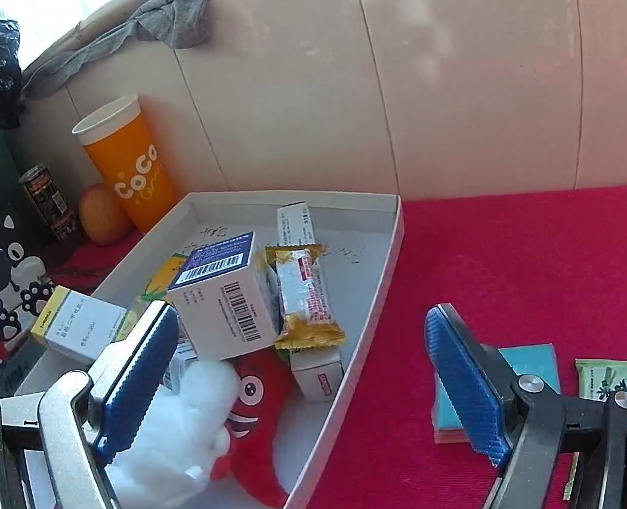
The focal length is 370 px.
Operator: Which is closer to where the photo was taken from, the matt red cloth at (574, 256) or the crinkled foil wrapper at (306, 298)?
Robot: the crinkled foil wrapper
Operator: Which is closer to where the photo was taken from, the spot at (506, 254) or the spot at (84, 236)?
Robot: the spot at (506, 254)
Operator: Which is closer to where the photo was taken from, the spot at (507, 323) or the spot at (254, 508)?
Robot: the spot at (254, 508)
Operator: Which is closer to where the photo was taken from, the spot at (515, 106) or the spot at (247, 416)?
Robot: the spot at (247, 416)
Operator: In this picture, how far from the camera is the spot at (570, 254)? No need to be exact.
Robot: 26 cm
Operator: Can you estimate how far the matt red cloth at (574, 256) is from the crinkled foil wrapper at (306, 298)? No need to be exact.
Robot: 23 cm
